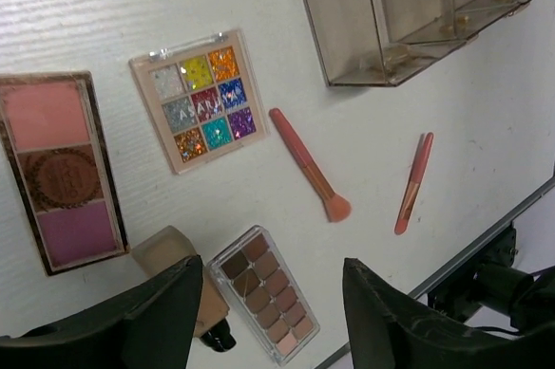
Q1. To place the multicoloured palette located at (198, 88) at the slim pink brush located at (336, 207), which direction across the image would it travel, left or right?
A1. right

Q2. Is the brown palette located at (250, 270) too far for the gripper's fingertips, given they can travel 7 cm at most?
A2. yes

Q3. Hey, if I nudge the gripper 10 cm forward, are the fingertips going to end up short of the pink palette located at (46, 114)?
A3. no

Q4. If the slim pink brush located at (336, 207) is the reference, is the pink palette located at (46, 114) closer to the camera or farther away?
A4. closer

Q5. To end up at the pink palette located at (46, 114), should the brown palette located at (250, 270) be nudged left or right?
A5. left

